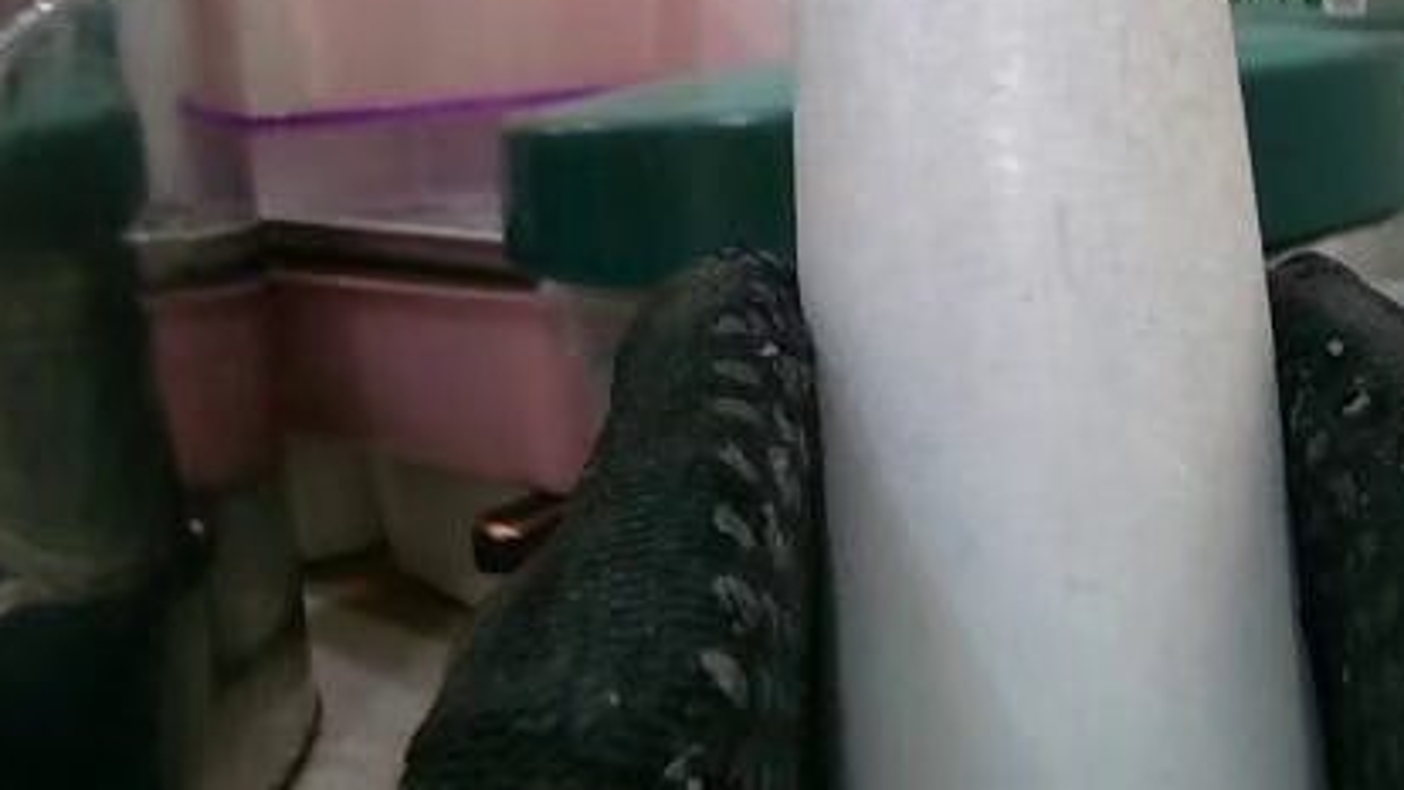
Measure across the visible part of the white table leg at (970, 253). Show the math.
Real span: about 2.8 cm
Edges: (803, 264), (1257, 235)
Span in the image = sqrt((1257 - 803)^2 + (264 - 235)^2) = 455 px
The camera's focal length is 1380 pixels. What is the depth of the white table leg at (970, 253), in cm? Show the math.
Depth = focal length * real span / span in the image = 1380 * 2.8 / 455 = 8.5 cm
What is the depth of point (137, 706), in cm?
45.0
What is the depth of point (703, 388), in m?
0.07
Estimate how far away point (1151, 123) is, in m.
0.08
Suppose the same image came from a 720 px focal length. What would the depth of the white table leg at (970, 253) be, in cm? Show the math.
Depth = focal length * real span / span in the image = 720 * 2.8 / 455 = 4.4 cm
